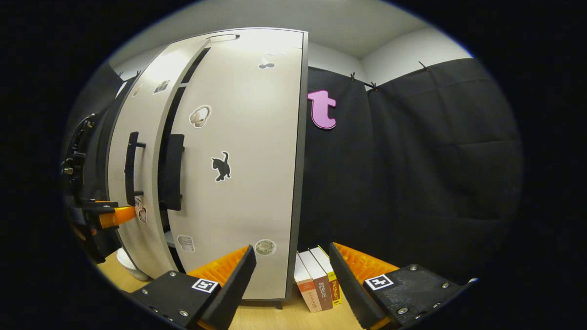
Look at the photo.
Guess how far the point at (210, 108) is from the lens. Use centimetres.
24.5 centimetres

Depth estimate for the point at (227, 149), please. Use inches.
10.0 inches

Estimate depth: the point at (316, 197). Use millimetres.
724 millimetres

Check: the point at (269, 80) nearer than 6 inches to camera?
No

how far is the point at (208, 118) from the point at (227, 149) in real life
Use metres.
0.081 metres

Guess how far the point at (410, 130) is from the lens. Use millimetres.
652 millimetres

